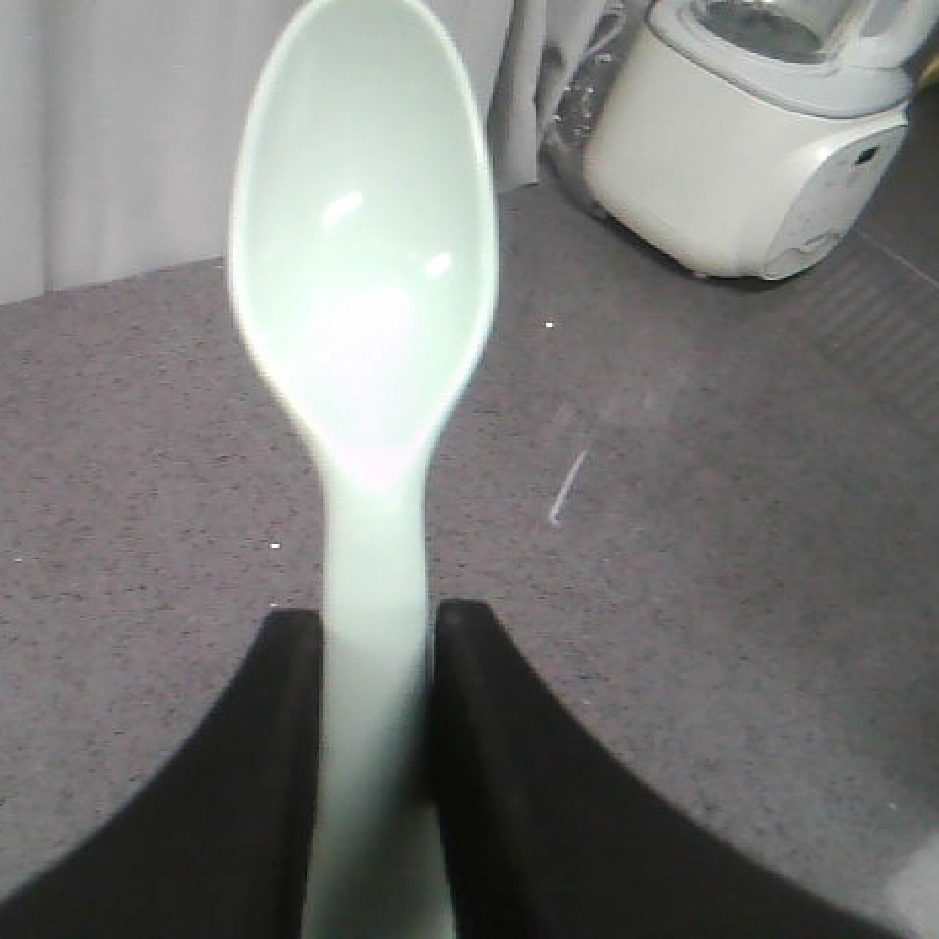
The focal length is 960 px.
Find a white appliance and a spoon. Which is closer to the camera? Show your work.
White appliance: pixel (746, 137), depth ≈ 73.1 cm
Spoon: pixel (364, 257), depth ≈ 14.8 cm
Comparison: 14.8 < 73.1
Answer: spoon
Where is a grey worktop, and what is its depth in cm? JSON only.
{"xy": [4, 509], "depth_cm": 51.9}
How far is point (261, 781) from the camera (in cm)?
7.8
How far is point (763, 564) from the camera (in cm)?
60.5
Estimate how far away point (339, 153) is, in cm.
15.1
